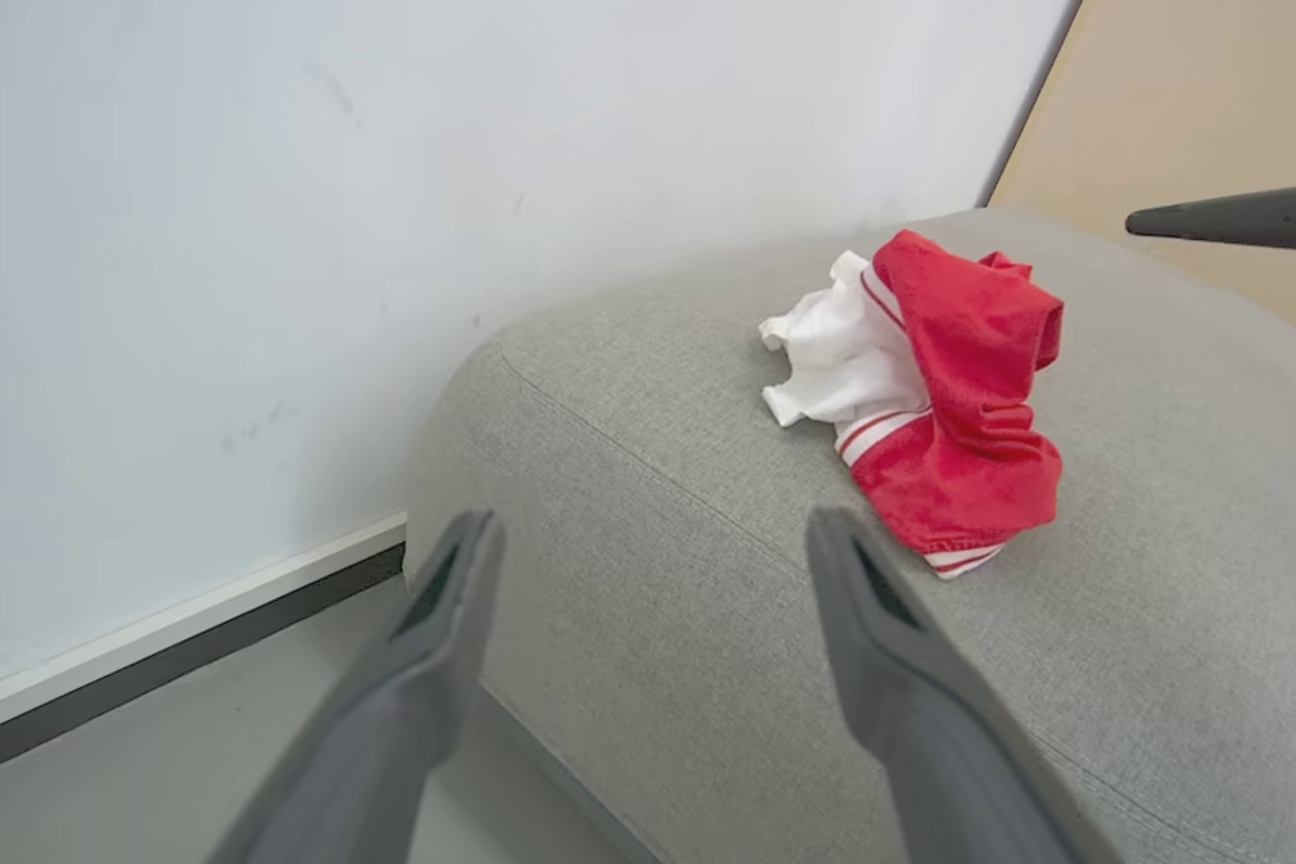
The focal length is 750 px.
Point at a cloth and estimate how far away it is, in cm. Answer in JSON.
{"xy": [918, 344], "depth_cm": 37.5}
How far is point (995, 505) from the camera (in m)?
0.353
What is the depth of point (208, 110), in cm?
40.6
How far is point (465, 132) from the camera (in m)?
0.543
